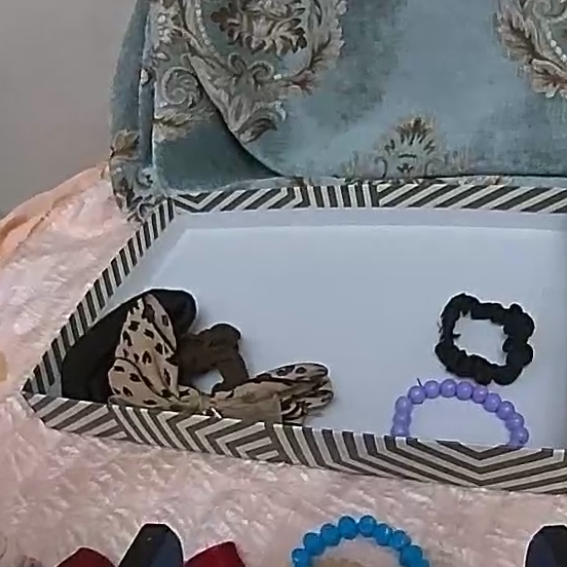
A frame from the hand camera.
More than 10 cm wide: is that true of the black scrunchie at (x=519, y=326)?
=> no
